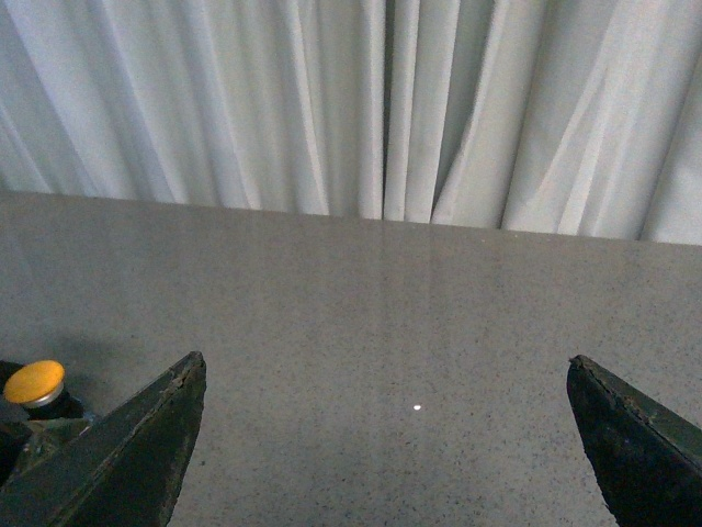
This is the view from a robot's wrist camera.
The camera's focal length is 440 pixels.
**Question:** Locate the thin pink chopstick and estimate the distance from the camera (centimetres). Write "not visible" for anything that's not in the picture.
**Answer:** not visible

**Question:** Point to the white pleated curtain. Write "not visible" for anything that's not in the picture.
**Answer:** [361, 100]

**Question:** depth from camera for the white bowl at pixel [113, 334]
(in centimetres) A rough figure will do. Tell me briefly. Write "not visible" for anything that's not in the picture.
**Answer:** not visible

